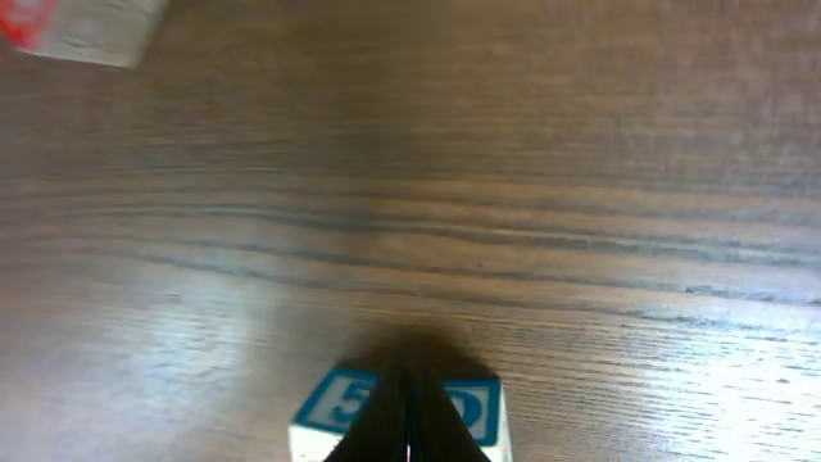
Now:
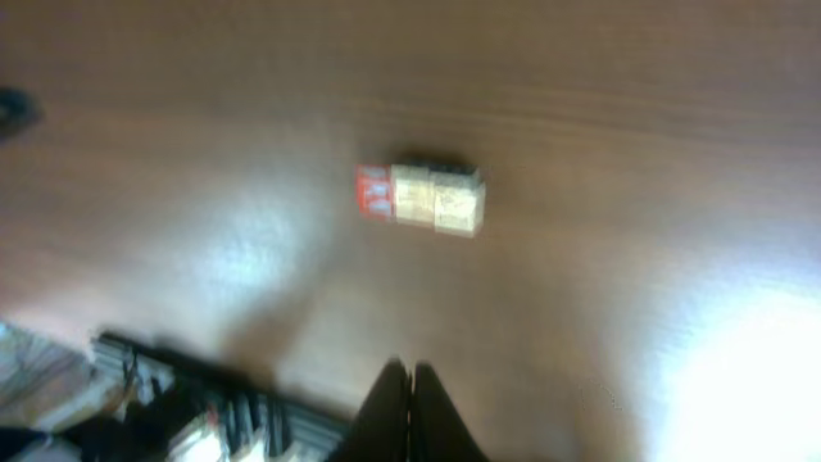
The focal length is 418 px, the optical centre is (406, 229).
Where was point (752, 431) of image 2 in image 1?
out of view
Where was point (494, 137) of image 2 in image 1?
[576, 306]
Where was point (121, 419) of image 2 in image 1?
out of view
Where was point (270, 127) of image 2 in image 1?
[67, 284]
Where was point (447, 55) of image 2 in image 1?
[444, 121]
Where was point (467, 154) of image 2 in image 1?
[510, 343]
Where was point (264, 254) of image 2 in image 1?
out of view
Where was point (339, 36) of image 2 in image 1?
[185, 91]
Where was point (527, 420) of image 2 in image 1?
out of view
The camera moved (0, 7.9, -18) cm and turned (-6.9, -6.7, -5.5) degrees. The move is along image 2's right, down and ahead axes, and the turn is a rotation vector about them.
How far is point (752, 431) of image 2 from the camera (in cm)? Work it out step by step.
In image 1: out of view, so can't triangulate
Depth ≈ 29.5 cm
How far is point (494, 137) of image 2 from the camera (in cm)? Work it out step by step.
In image 1: (576, 306)
Lens distortion: small
Without the rotation = (576, 306) rotated by (6.9, 6.7, 5.5) degrees = (626, 277)
Parallax in y = 277 − 137 = 140 px
Pixels from centre = 277 − 229 = 48 px
Depth = (focal length × move down − pixels from centre × move ahead) / parallax = (418 × 7.9 − 48 × (-18)) / 140 = (3302.2 − (-864)) / 140 = 4166.2 / 140 = 29.8 cm
